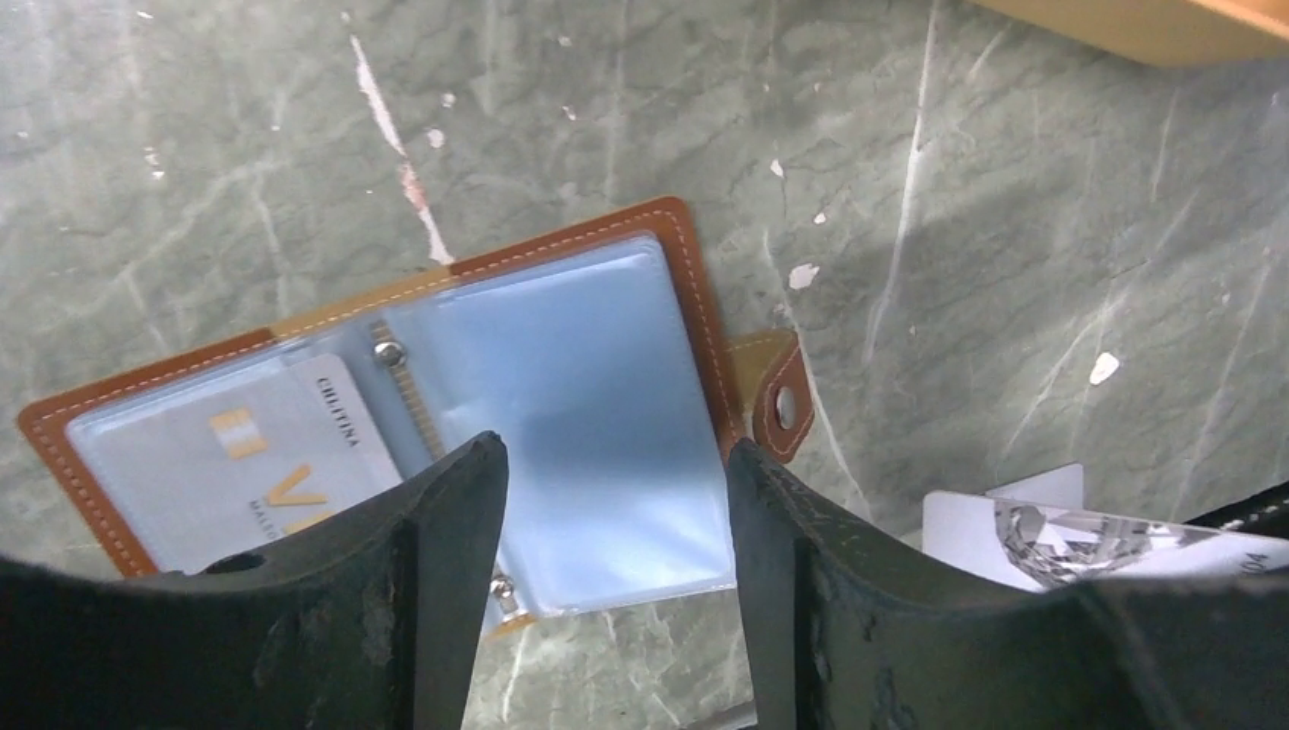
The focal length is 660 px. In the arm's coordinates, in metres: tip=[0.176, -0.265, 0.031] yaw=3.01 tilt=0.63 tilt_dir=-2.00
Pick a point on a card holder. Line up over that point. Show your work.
Card holder: pixel (547, 342)
Spot straight below the gripper: (606, 423)
Offset right in the picture ≈ -0.014 m
Offset up in the picture ≈ 0.020 m
Picture right, in the arm's axes = (cos(yaw), sin(yaw)) = (cos(3.01), sin(3.01)) = (-0.991, 0.131)
Picture up, in the arm's axes = (-sin(yaw), cos(yaw)) = (-0.131, -0.991)
Move = offset right × picture right + offset up × picture up = -0.014 × (-0.991, 0.131) + 0.020 × (-0.131, -0.991) = (0.011, -0.022) m
Goal = tip + move = (0.176, -0.265) + (0.011, -0.022) = (0.187, -0.287) m
Distance to move = √(0.011² + (-0.022)²) = 0.025 m
Lined up before moving (within 0.02 m)? 0.025 ≥ 0.02, so no
